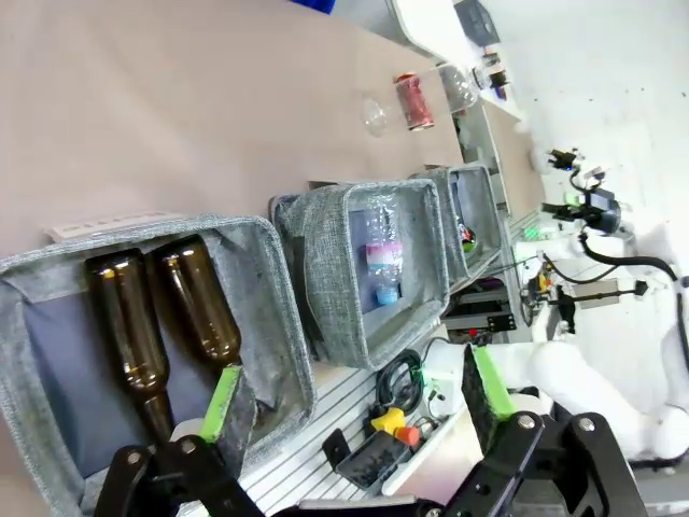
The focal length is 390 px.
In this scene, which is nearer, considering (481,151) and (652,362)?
(481,151)

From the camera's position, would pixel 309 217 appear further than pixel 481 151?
No

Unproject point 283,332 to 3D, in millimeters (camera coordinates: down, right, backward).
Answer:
(72, -64, -406)

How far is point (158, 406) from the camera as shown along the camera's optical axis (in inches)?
11.96

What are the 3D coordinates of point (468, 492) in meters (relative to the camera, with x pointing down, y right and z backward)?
(0.050, 0.027, -0.073)

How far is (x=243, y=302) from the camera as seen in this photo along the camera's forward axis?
41.7 cm

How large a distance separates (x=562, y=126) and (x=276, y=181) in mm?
3262

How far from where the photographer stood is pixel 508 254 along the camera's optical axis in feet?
6.013

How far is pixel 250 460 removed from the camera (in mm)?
330

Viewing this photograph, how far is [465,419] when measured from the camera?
1.009 meters

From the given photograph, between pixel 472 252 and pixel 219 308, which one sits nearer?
pixel 219 308

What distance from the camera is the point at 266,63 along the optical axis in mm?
498

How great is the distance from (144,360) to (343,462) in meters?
0.469

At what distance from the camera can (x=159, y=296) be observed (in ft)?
1.105

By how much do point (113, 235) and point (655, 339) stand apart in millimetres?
3818

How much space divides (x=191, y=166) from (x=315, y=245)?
0.164 metres

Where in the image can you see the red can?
(413, 101)

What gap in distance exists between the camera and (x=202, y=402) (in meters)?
0.365
